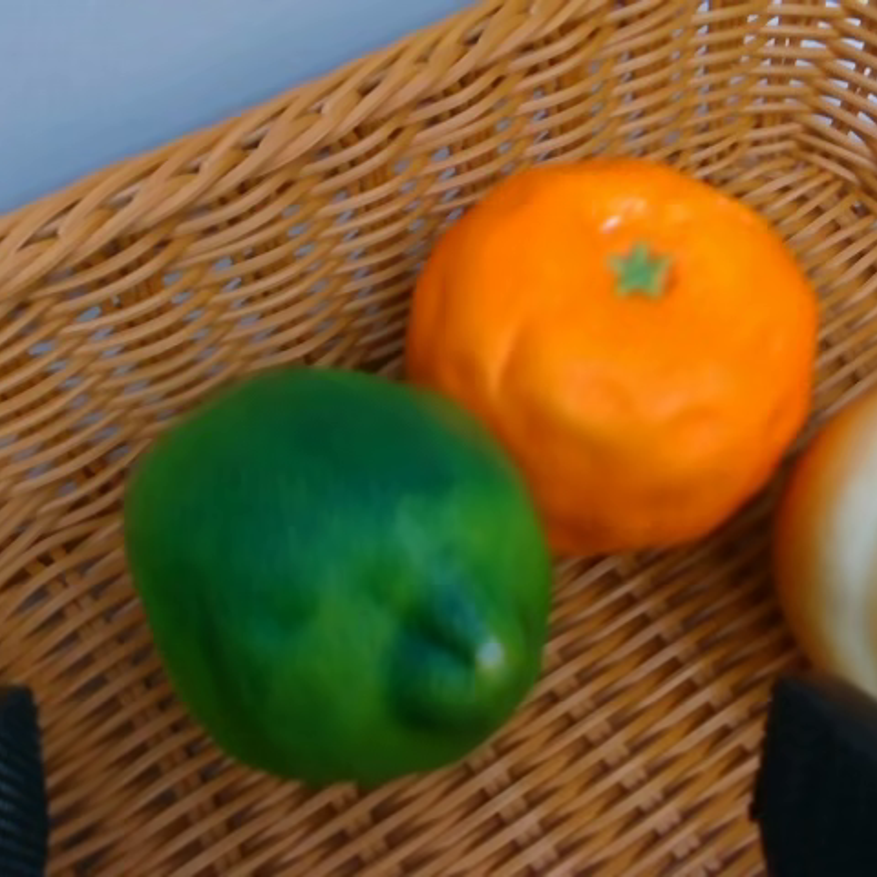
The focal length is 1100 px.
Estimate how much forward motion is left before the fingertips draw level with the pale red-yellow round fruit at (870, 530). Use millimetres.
50
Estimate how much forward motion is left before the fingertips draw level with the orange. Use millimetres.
61
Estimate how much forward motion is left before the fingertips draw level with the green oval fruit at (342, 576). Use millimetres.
19
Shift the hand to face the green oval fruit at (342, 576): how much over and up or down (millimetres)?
6 to the left / 7 up
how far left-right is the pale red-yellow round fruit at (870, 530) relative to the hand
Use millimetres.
74 to the right
